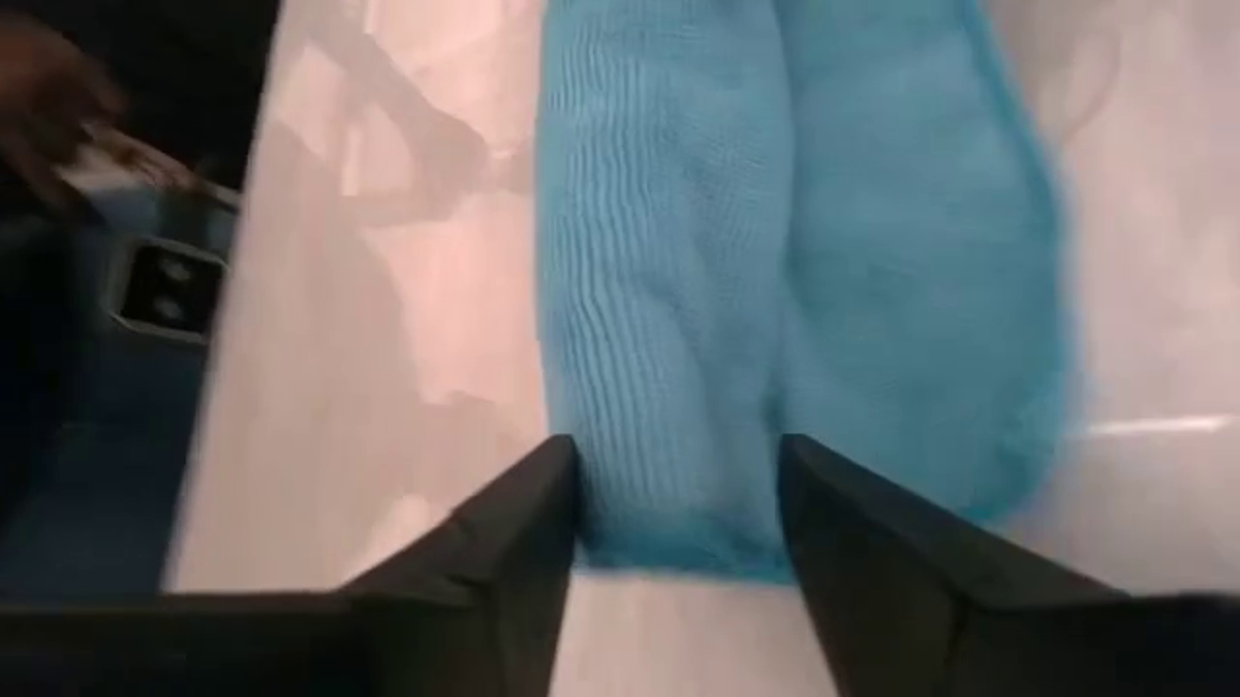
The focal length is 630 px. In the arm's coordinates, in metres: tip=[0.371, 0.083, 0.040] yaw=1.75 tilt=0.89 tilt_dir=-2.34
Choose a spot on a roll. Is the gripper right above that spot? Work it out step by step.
Roll: pixel (669, 291)
Spot straight below the gripper: (685, 457)
Gap right in the picture ≈ 0.001 m
Gap up in the picture ≈ 0.029 m
Picture right, in the arm's axes = (cos(yaw), sin(yaw)) = (cos(1.75), sin(1.75)) = (-0.178, 0.984)
Picture up, in the arm's axes = (-sin(yaw), cos(yaw)) = (-0.984, -0.178)
Move = gap right · picture right + gap up · picture up = 0.001 · (-0.178, 0.984) + 0.029 · (-0.984, -0.178) = (-0.029, -0.004) m
New position = tip + move = (0.371, 0.083) + (-0.029, -0.004) = (0.342, 0.079) m
Length of the move = √((-0.029)² + (-0.004)²) = 0.029 m
Lined up (within 0.02 m)? 0.029 ≥ 0.02, so no
